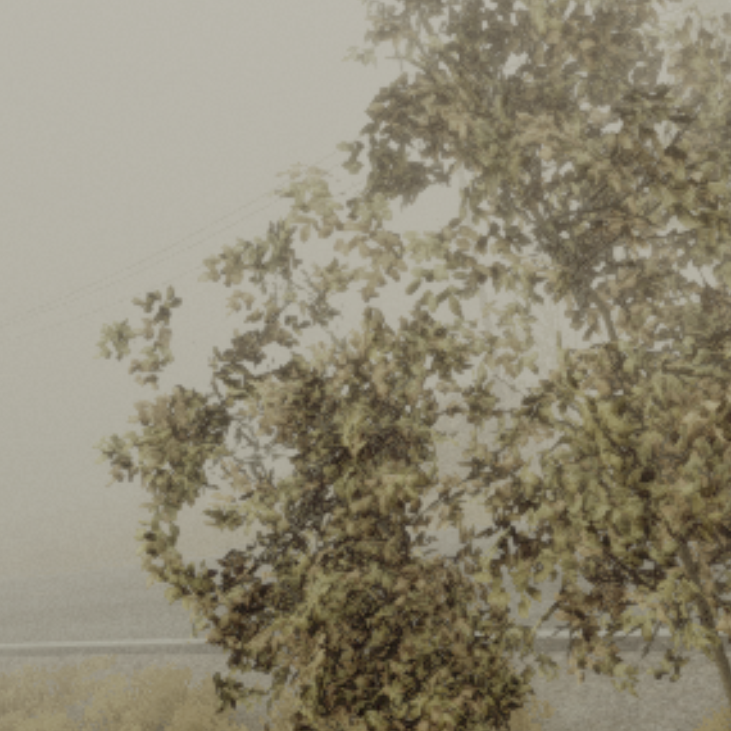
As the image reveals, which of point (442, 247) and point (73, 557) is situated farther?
point (73, 557)

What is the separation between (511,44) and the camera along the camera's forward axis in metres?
4.66

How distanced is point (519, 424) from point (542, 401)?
0.98 ft

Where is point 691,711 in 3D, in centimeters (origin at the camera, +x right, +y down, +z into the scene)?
(265, 281, 629)

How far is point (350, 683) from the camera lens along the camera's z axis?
15.3ft

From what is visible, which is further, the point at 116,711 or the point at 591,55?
the point at 116,711

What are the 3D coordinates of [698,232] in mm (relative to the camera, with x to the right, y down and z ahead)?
(1586, -627, 3735)

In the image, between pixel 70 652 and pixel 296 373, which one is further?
pixel 70 652

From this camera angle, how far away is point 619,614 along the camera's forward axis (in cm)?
476

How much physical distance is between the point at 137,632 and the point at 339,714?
397 inches

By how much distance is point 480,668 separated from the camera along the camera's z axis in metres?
4.77

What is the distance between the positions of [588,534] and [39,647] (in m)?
13.5

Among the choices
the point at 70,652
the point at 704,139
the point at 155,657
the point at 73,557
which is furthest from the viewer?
the point at 73,557

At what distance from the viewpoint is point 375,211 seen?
4.81 meters

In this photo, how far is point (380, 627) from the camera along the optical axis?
466 centimetres

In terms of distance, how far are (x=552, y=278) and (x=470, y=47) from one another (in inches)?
58.1

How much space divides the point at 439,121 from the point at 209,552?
2159 centimetres

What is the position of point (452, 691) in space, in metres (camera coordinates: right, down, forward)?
(0.53, 1.93, 4.75)

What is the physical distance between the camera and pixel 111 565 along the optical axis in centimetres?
2718

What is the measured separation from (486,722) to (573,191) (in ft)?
11.4

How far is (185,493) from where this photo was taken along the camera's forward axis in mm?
4864

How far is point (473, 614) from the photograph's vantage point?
15.9ft

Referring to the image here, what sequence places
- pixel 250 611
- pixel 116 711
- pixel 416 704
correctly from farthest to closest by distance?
pixel 116 711
pixel 250 611
pixel 416 704
